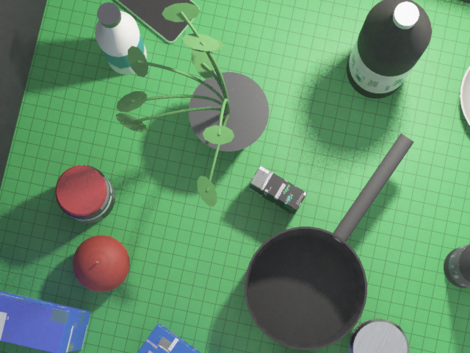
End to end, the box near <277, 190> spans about 0.08 meters.
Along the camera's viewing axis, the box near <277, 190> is 1.55 meters out.
